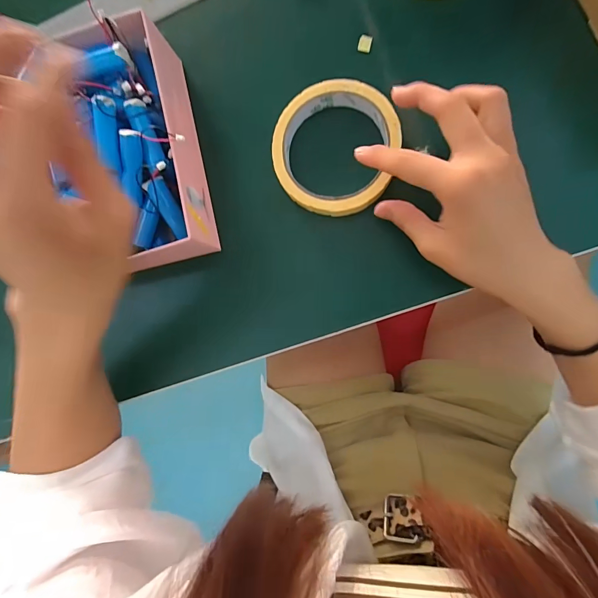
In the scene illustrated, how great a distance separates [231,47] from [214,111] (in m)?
0.053

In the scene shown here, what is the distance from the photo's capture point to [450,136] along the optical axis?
21.8 centimetres

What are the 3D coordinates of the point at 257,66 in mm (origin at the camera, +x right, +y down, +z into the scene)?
(-33, -185, 290)

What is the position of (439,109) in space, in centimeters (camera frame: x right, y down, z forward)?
(8.4, -11.4, 21.8)

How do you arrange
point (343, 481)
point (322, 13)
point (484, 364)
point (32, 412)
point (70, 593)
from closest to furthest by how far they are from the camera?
1. point (70, 593)
2. point (32, 412)
3. point (322, 13)
4. point (343, 481)
5. point (484, 364)

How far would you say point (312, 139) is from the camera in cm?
29.3

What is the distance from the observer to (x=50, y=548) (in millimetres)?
223

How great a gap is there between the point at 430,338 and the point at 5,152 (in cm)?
47.4

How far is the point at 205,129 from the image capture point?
298mm

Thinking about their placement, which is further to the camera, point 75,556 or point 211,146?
point 211,146

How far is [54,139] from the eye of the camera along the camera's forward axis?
0.477 feet

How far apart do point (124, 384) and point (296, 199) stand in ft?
0.691

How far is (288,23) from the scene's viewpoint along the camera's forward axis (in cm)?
28.8

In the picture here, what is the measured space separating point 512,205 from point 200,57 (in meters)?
0.258

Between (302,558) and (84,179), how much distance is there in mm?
228

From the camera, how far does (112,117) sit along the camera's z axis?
0.811ft

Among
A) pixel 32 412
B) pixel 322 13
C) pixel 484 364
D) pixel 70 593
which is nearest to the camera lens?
pixel 70 593

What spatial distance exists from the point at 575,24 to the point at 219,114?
0.872 feet

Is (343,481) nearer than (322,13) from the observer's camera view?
No

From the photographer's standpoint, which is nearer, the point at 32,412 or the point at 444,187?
the point at 444,187

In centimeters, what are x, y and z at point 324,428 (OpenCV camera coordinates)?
(2.9, 14.7, 41.4)

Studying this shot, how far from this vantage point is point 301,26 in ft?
0.939

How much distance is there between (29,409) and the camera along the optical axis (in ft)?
0.798
